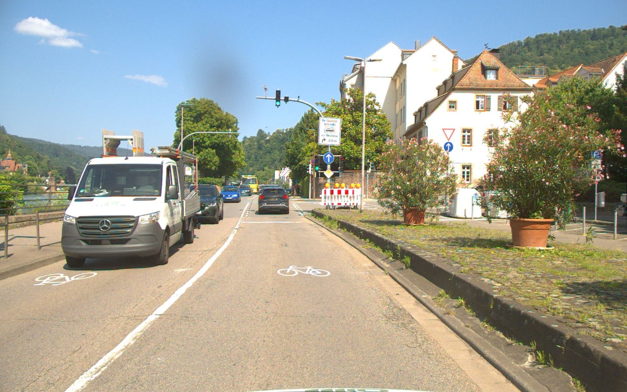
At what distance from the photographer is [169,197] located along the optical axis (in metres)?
11.6

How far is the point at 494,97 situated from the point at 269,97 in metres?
27.2

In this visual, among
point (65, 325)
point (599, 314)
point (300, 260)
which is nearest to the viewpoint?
point (599, 314)

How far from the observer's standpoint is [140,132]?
45.5 ft

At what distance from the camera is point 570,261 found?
327 inches

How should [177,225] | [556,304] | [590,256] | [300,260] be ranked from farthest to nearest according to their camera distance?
[177,225] → [300,260] → [590,256] → [556,304]

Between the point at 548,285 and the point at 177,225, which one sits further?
the point at 177,225

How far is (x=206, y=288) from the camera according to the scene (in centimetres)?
809

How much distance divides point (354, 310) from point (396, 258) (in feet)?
13.3

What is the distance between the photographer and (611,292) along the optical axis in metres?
5.77

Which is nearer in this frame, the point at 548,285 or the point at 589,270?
the point at 548,285

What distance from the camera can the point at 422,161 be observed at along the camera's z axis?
15659 millimetres

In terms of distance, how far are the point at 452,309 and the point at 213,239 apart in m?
10.9

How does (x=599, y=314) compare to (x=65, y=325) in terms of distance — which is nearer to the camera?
(x=599, y=314)

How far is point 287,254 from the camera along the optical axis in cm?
1230

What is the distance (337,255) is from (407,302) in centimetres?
523

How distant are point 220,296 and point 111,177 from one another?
657cm

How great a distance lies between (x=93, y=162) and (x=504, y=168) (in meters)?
8.73

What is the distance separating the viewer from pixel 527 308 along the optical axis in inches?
198

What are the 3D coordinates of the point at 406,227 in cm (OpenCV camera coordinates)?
(253, 94, 1510)

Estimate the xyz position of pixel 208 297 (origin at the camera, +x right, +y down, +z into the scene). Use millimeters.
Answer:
(-1583, 1430, 7588)

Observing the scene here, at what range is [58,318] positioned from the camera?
649cm

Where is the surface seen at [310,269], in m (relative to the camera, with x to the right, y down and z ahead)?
(-0.16, 1.41, 10.11)
